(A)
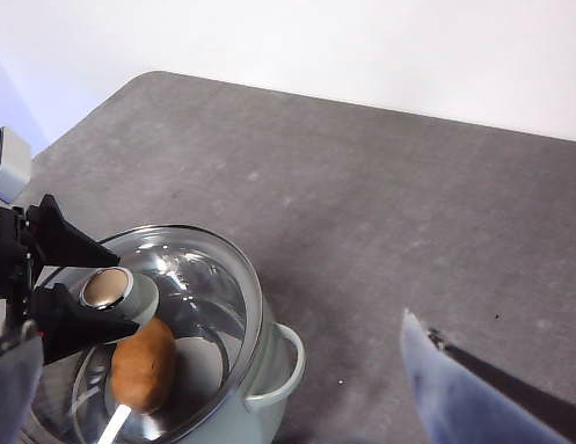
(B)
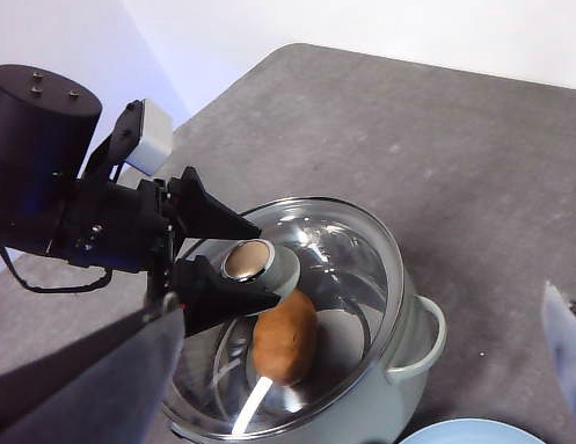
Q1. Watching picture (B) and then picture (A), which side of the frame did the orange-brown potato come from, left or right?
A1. right

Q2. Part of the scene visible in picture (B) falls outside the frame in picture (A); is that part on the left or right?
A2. left

